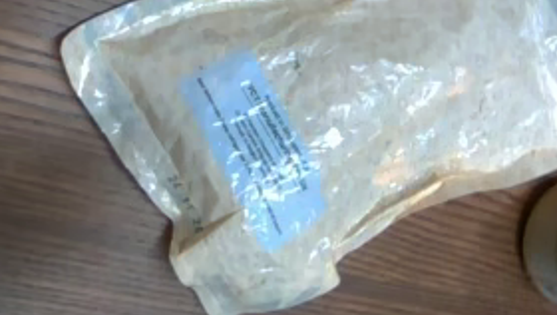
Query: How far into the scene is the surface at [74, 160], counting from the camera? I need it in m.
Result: ~0.260 m
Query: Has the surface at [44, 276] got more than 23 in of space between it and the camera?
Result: no
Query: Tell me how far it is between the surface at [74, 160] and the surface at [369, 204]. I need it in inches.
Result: ~5.0 in
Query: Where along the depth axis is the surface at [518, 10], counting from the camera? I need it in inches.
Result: ~11.8 in
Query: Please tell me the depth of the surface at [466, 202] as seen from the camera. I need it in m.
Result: ~0.337 m
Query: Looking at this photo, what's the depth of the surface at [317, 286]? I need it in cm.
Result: ~28.6 cm
